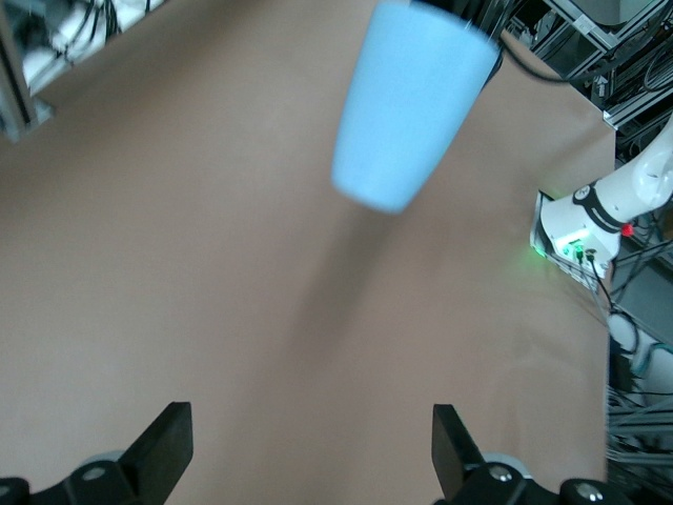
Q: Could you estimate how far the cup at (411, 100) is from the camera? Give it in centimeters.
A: 21 centimetres
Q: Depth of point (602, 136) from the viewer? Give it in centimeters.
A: 133 centimetres
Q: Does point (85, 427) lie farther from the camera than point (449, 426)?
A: Yes
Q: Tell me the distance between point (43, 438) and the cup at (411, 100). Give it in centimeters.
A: 54 centimetres
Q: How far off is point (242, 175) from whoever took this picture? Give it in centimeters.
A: 71 centimetres
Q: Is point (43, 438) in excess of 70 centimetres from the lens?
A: No
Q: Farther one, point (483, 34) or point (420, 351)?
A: Point (420, 351)
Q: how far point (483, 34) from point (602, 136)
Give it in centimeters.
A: 138 centimetres
